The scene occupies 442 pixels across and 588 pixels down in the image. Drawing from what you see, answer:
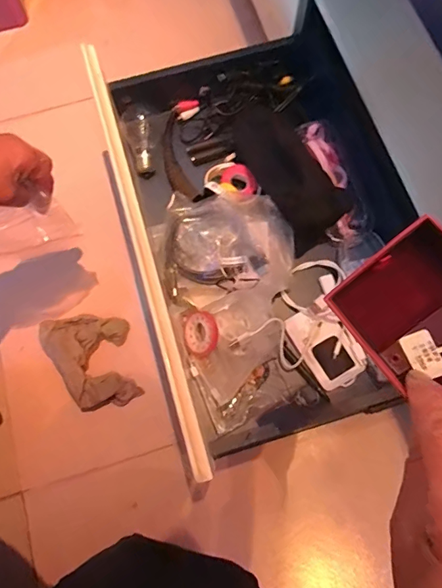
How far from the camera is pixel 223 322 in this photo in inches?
20.20

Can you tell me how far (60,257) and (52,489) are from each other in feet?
1.104

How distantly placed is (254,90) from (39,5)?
0.525 meters

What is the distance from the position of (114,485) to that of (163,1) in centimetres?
88.8

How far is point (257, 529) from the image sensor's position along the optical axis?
0.566m

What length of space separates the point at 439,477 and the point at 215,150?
526 millimetres

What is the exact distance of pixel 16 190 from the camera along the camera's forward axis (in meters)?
0.411

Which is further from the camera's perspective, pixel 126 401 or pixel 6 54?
pixel 6 54

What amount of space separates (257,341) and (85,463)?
0.303 meters

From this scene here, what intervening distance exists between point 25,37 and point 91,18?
13.0cm

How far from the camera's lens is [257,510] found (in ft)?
1.895

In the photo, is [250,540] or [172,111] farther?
[172,111]

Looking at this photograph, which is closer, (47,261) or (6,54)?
(47,261)

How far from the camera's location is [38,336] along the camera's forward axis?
63.6cm

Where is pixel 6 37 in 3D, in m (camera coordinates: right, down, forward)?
(-0.400, -0.481, 0.794)

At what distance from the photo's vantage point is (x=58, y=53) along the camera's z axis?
0.809 metres

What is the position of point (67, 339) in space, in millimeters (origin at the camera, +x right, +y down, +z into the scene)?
(-214, 64, 600)

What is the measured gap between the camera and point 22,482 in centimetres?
58.8

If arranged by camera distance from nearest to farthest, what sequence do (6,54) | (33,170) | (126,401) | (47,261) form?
(33,170), (126,401), (47,261), (6,54)

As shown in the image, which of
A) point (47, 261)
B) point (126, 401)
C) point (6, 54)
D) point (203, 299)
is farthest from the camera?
point (6, 54)

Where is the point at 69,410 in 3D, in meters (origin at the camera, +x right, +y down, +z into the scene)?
(-0.216, 0.166, 0.616)

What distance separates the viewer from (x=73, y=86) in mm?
856

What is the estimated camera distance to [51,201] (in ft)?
1.548
